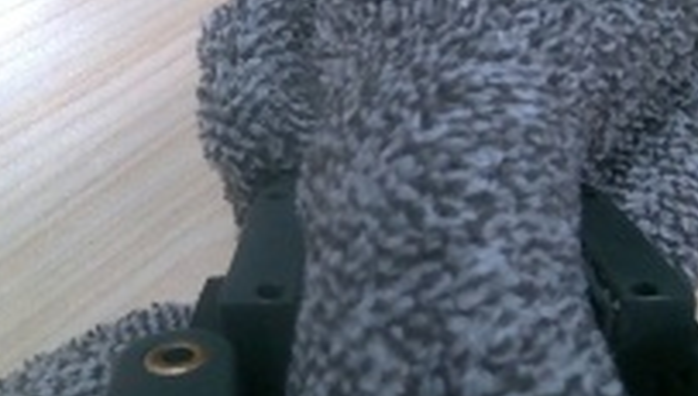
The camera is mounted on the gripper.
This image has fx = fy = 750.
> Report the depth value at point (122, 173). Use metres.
0.18 meters
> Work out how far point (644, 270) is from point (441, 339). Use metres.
0.03 meters
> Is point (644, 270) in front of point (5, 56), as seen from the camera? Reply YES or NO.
YES
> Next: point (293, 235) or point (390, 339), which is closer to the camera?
Point (390, 339)
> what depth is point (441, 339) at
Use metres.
0.06 meters
